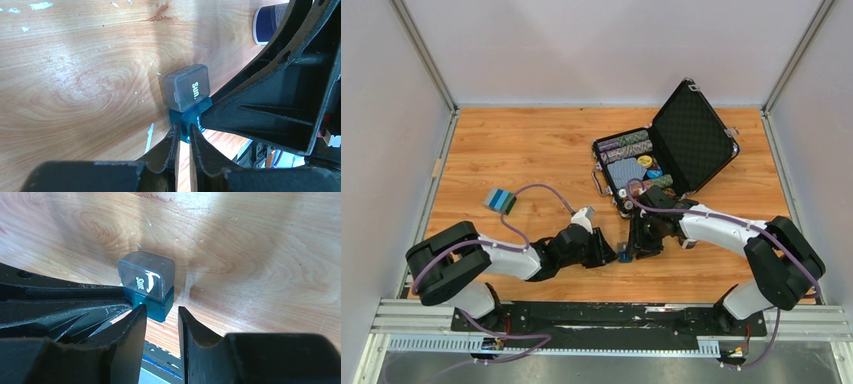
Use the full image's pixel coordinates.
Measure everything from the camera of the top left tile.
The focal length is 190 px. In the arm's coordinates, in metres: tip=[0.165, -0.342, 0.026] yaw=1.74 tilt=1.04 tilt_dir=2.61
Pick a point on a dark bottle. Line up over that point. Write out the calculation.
Dark bottle: at (267, 22)
Where the gripper would land: (167, 122)
Gap right in the picture ≈ 0.146 m
Gap up in the picture ≈ 0.107 m
Picture right, in the arm's axes = (cos(yaw), sin(yaw)) = (cos(1.74), sin(1.74)) = (-0.168, 0.986)
Picture up, in the arm's axes = (-sin(yaw), cos(yaw)) = (-0.986, -0.168)
Move = gap right × picture right + gap up × picture up = 0.146 × (-0.168, 0.986) + 0.107 × (-0.986, -0.168) = (-0.130, 0.126) m
New position = tip + move = (0.165, -0.342) + (-0.130, 0.126) = (0.035, -0.216) m
Length of the move = √((-0.130)² + 0.126²) = 0.181 m
Already lined up (within 0.02 m)? 0.181 ≥ 0.02, so no
